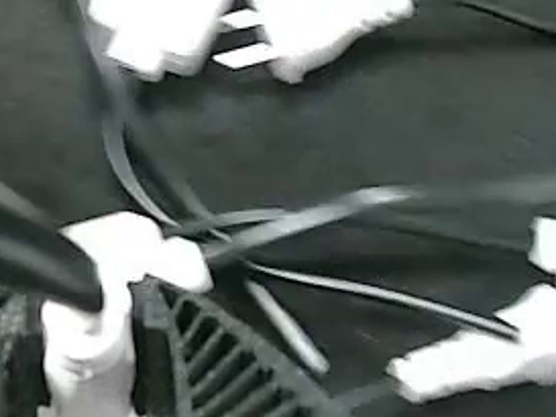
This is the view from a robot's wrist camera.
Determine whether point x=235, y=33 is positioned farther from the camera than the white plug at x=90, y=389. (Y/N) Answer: Y
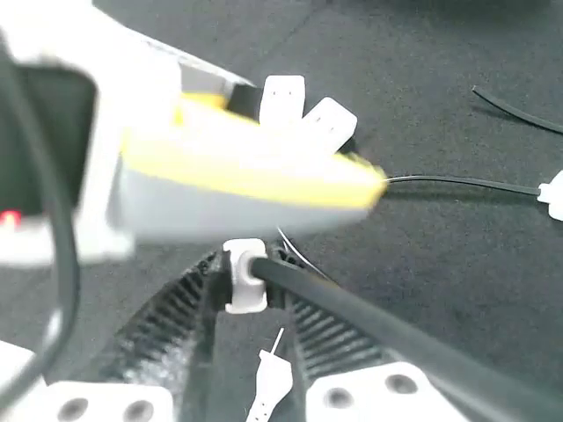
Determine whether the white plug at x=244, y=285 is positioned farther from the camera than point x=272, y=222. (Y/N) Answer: Y
